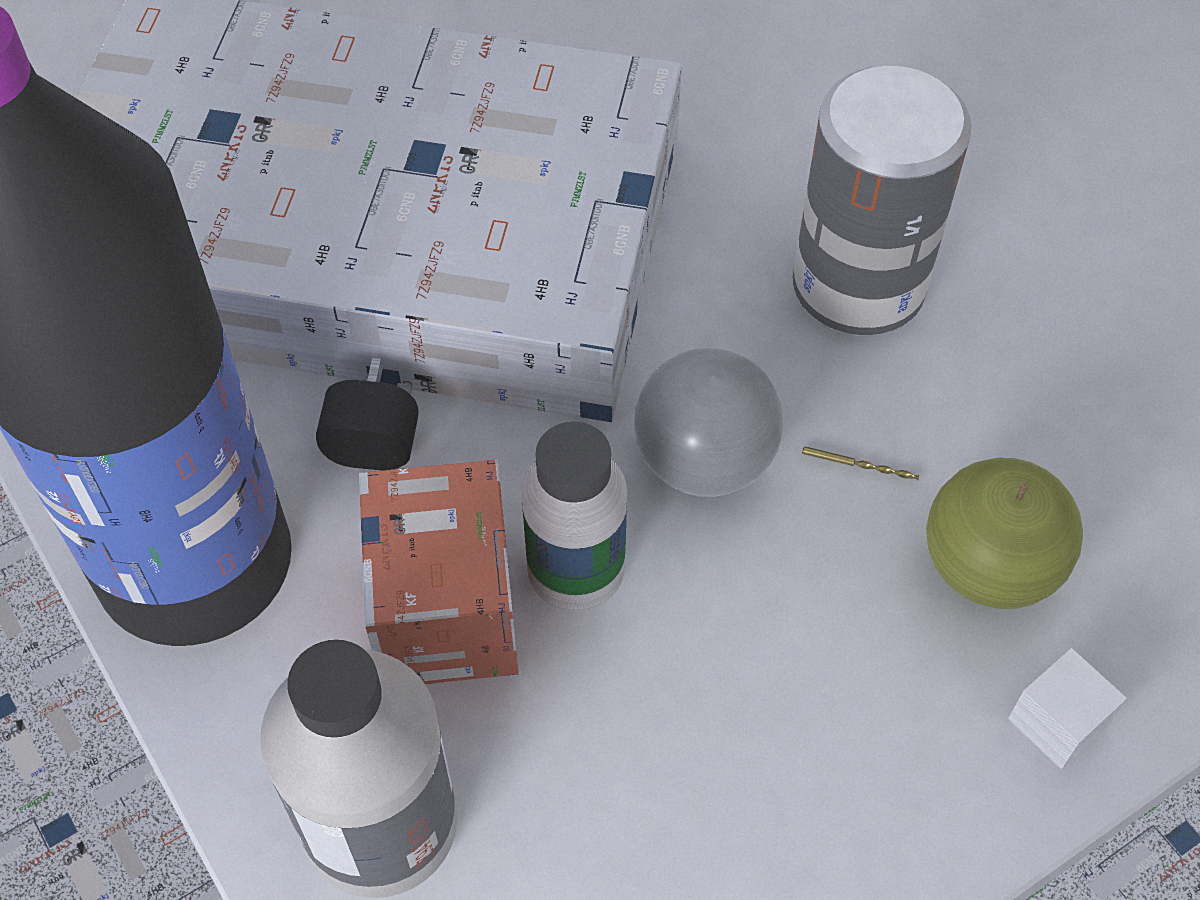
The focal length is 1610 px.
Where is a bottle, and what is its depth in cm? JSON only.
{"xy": [361, 768], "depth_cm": 55.1}
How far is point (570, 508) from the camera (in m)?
0.644
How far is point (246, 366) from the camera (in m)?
0.777
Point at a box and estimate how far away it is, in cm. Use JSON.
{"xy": [405, 192], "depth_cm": 76.1}
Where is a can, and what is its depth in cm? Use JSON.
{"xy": [878, 197], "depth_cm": 69.8}
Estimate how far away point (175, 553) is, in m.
0.633
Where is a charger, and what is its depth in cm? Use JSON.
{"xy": [368, 422], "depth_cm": 71.6}
